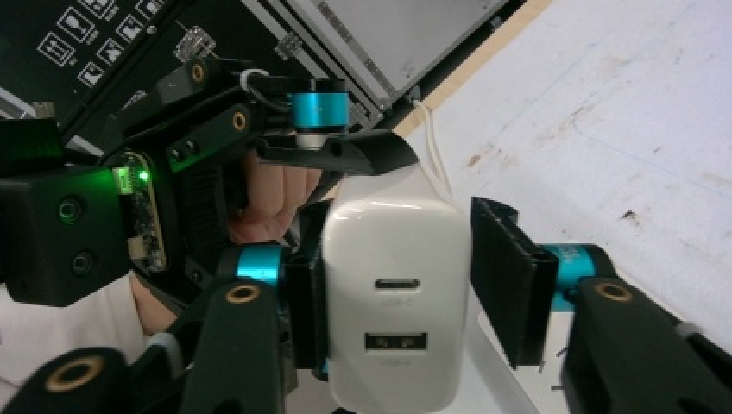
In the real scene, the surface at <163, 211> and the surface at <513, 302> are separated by 12 cm, point to point.
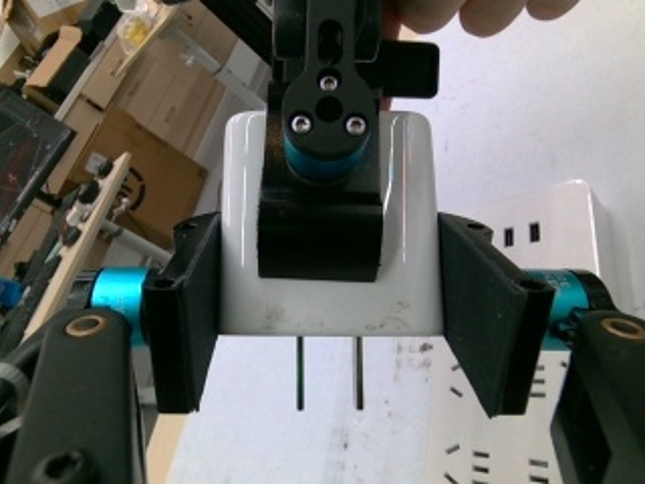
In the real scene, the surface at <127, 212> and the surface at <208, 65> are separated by 84 cm, point to point.
